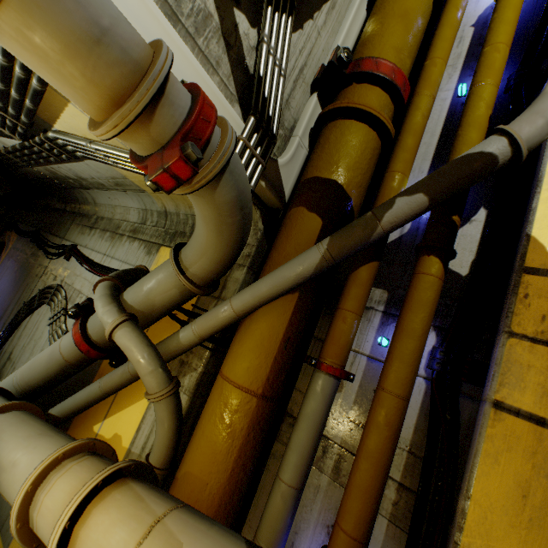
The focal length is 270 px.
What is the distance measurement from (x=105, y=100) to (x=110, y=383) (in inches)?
117

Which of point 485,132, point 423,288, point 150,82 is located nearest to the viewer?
point 150,82

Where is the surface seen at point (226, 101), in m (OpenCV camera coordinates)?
(-0.41, -1.49, 2.36)

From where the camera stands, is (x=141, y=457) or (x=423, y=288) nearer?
(x=423, y=288)

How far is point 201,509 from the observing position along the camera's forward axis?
2223 mm

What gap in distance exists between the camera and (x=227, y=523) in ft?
7.38

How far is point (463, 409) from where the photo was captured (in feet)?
7.04

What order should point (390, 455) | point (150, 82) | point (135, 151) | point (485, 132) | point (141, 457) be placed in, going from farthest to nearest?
point (141, 457) → point (485, 132) → point (390, 455) → point (135, 151) → point (150, 82)

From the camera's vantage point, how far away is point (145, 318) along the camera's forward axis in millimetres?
2998

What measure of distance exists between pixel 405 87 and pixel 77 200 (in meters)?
7.52

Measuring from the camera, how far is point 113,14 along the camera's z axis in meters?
1.25

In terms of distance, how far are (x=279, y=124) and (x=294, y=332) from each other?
229 centimetres

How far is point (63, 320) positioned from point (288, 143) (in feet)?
16.4

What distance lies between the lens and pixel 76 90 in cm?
132

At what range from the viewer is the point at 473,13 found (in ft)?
11.6

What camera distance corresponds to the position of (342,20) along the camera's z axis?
3631 mm

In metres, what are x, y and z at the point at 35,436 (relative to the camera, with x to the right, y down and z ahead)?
(-1.97, 1.34, 2.26)

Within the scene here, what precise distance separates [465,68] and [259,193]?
9.55 ft

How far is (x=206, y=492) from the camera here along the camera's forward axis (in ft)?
7.36

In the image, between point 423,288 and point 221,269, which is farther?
point 221,269

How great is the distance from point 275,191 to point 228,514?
3.06 meters

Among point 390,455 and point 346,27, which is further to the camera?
point 346,27

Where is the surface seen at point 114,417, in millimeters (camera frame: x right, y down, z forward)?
(-2020, 1815, 3467)
